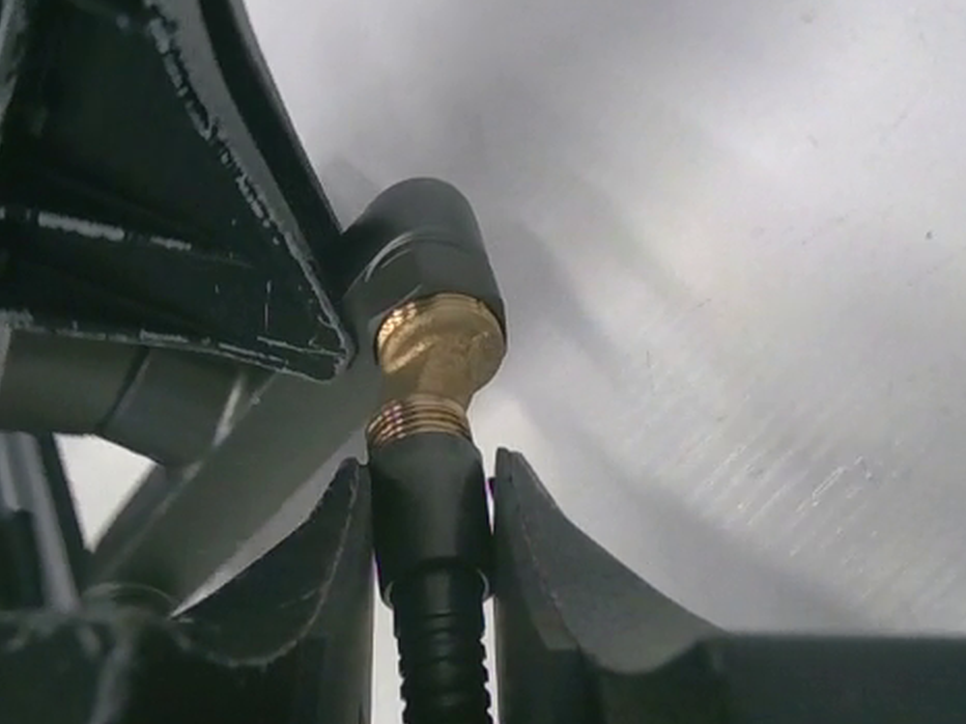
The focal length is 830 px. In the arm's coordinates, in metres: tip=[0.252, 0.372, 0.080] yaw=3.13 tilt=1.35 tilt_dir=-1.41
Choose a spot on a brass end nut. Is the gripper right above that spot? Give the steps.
Brass end nut: pixel (438, 355)
Going straight down, the gripper lands at: (433, 463)
Offset right in the picture ≈ 0.000 m
Offset up in the picture ≈ 0.022 m
Picture right, in the arm's axes = (cos(yaw), sin(yaw)) = (cos(3.13), sin(3.13)) = (-1.000, 0.012)
Picture up, in the arm's axes = (-sin(yaw), cos(yaw)) = (-0.012, -1.000)
Move = offset right × picture right + offset up × picture up = 0.000 × (-1.000, 0.012) + 0.022 × (-0.012, -1.000) = (0.000, -0.022) m
Goal = tip + move = (0.252, 0.372) + (0.000, -0.022) = (0.252, 0.350) m
Length of the move = √(0.000² + (-0.022)²) = 0.022 m
Lined up (within 0.02 m)? 0.022 ≥ 0.02, so no
